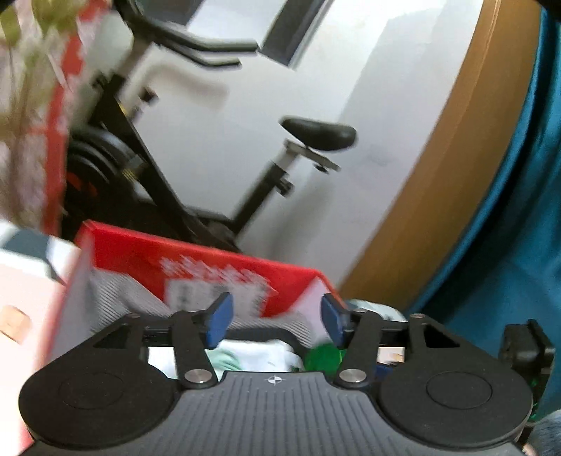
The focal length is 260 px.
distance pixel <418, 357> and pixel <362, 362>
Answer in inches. 0.7
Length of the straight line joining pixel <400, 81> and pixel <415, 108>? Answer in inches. 6.7
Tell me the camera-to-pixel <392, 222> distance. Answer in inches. 25.6
